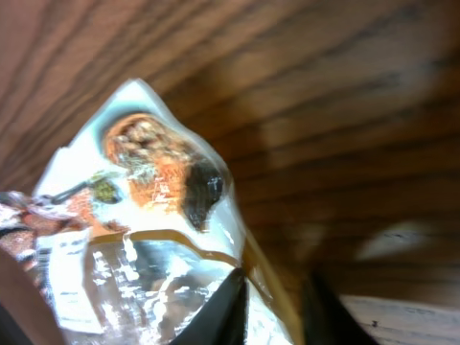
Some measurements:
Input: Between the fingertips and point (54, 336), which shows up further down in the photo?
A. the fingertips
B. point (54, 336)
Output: B
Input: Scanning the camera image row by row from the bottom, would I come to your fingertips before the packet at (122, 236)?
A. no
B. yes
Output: B
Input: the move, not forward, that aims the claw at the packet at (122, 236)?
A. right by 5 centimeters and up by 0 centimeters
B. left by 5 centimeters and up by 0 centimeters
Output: B
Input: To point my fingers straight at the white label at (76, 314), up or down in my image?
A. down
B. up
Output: A
